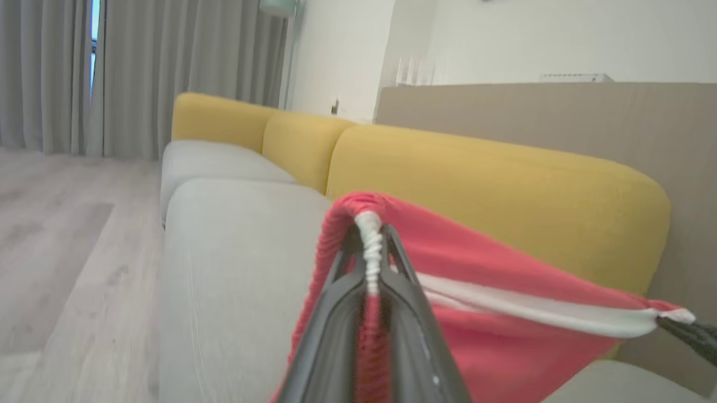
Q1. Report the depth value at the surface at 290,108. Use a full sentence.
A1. The camera depth at the surface at 290,108 is 10 ft.

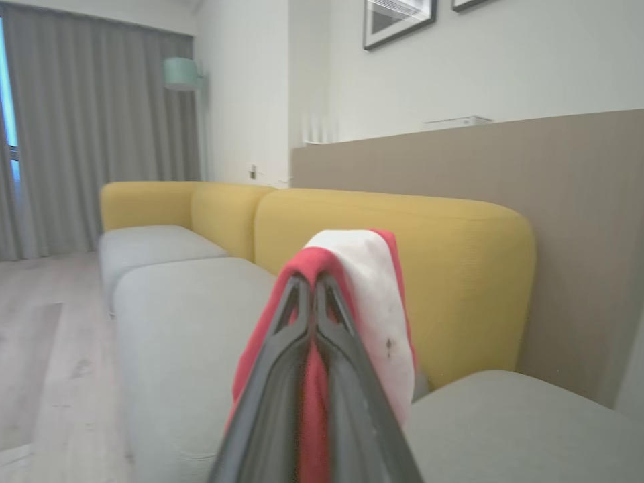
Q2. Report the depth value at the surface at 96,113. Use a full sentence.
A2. The camera depth at the surface at 96,113 is 9 ft.

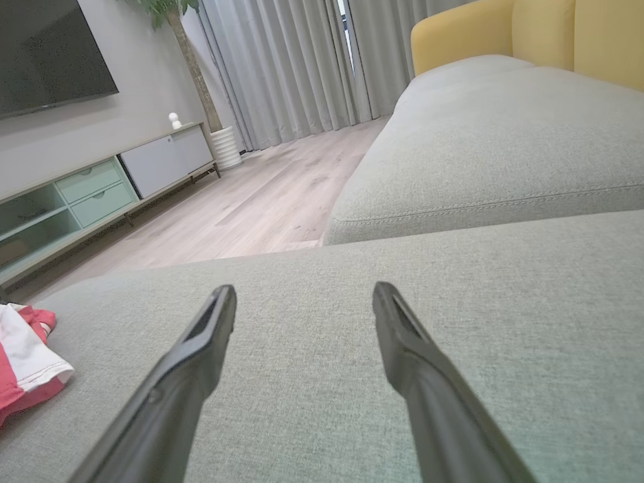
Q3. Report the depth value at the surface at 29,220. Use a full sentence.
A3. The camera depth at the surface at 29,220 is 5 ft.

